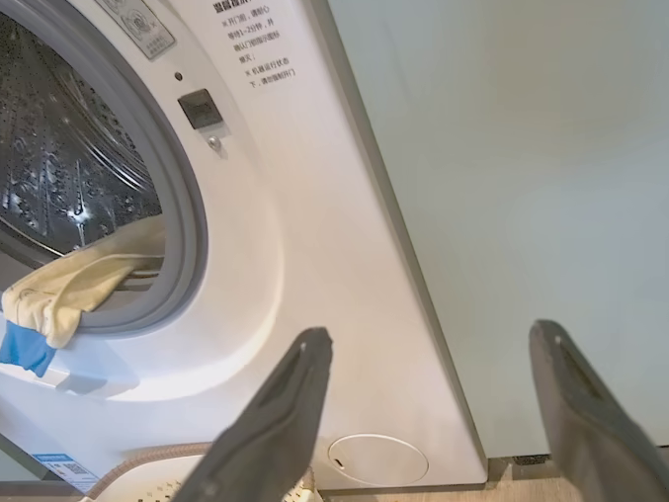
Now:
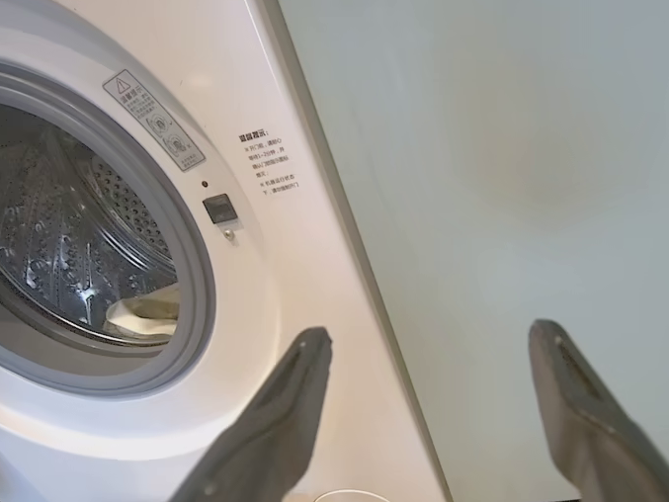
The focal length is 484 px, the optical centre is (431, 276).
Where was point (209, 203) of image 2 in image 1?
[185, 102]
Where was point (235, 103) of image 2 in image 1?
out of view
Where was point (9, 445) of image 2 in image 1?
[8, 386]
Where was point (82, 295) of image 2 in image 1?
[75, 221]
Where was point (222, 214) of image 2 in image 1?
[204, 117]
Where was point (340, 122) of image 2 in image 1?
out of view
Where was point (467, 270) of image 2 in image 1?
[511, 185]
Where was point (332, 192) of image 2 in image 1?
[338, 82]
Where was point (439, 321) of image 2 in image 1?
[473, 250]
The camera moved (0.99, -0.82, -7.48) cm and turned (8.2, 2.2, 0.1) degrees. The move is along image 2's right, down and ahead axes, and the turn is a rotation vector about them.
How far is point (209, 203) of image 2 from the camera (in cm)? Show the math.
Same point in image 1: (185, 102)
Lens distortion: small
Corrected for the turn = (185, 102) rotated by (-8.2, -2.2, -0.1) degrees = (171, 175)
Disparity in x = 171 − 209 = -38 px
Pixels from centre = 171 − 431 = -260 px
Depth = (focal length × move right − pixels from centre × move ahead) ÷ disparity = (484 × 0.99 − (-260) × (-7.48)) ÷ (-38) = (479.16 − 1944.8) ÷ (-38) = -1465.64 ÷ (-38) = 38.6 cm
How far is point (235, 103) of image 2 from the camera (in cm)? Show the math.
Same point in image 1: out of view, so can't triangulate
Estimated depth ≈ 33.4 cm
